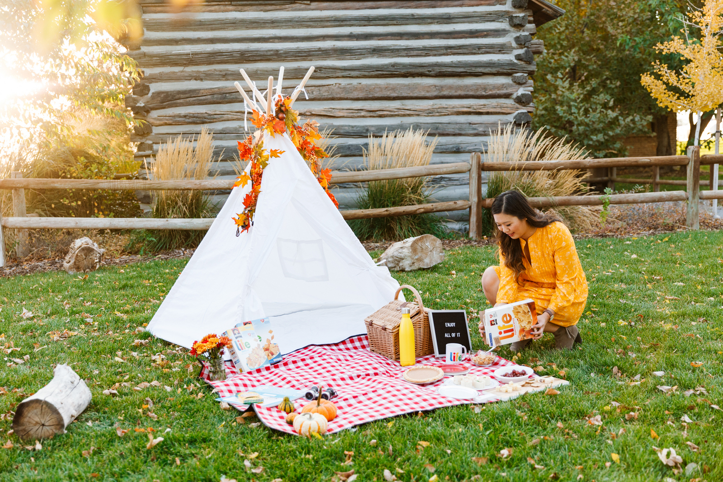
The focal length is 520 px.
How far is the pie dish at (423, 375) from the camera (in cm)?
293.0
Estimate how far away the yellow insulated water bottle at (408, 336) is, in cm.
316.0
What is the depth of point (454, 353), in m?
3.23
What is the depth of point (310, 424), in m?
2.34
